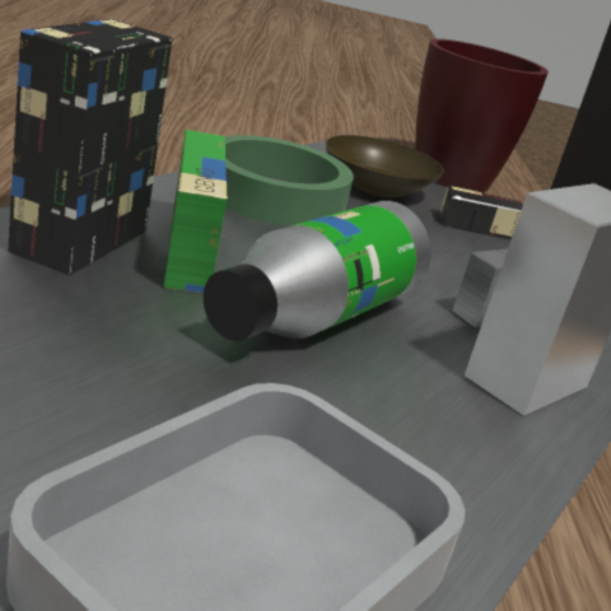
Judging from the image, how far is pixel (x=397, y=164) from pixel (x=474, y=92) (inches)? 3.0
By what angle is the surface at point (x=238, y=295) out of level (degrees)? 90
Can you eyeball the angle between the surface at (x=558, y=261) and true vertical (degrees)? 0
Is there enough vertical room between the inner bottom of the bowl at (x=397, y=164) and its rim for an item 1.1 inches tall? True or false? False.
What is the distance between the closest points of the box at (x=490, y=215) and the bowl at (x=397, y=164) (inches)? 0.4
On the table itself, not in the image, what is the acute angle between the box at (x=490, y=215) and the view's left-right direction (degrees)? 0
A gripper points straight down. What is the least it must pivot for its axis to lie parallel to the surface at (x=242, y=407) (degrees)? 1
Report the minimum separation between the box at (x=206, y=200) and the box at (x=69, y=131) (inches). 0.5
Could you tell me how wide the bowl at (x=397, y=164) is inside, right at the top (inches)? 3.3
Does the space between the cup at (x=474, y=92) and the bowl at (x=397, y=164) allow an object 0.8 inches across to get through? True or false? False.
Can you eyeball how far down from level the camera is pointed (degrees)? 26
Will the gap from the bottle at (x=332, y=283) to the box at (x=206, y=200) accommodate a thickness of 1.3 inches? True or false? False.
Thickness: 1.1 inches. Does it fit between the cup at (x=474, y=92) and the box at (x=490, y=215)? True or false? True.
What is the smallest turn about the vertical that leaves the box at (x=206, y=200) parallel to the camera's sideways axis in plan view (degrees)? 85
